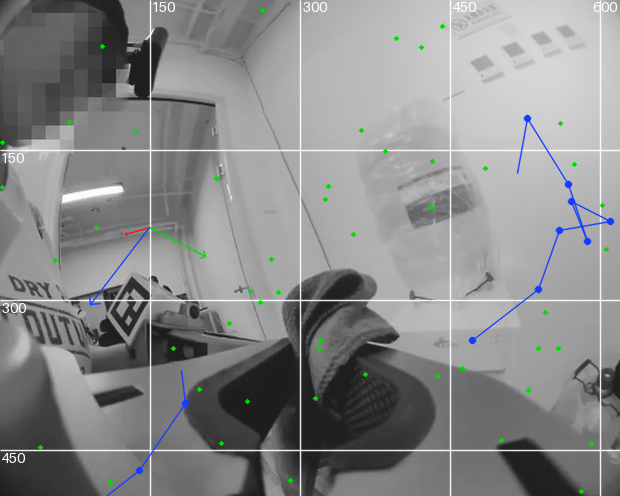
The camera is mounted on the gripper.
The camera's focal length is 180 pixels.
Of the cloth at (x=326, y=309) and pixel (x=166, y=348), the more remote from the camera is pixel (x=166, y=348).
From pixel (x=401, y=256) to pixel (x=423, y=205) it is 0.125 m.
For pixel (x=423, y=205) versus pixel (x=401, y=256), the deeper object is pixel (x=401, y=256).
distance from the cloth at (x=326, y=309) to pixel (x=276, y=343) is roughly 0.037 m
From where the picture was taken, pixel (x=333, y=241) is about 0.781 m away.
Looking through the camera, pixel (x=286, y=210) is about 0.972 m away.
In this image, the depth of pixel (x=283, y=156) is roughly 0.923 m.
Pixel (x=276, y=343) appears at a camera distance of 0.095 m.
